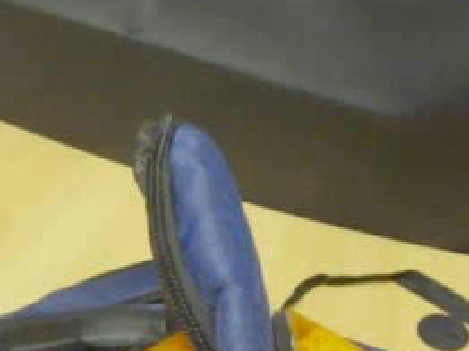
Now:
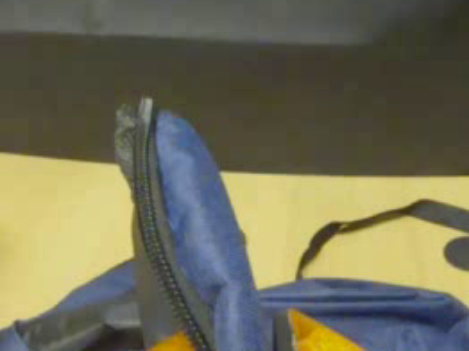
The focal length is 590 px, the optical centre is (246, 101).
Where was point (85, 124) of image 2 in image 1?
[100, 121]
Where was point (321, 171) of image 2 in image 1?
[322, 219]
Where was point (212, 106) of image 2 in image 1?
[233, 134]
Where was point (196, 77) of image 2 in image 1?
[223, 105]
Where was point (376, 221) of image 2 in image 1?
[362, 281]
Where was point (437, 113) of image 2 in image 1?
[445, 190]
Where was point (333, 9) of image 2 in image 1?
[376, 71]
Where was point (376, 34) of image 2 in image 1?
[411, 105]
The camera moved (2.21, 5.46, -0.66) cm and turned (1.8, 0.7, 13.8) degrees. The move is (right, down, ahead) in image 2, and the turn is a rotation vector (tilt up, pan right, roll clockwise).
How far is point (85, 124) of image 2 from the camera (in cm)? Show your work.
Same point in image 1: (100, 121)
Lens distortion: too large to triangulate
Depth ~ 65.5 cm
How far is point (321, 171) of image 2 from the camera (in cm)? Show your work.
Same point in image 1: (322, 219)
Lens distortion: too large to triangulate
Depth ~ 63.0 cm
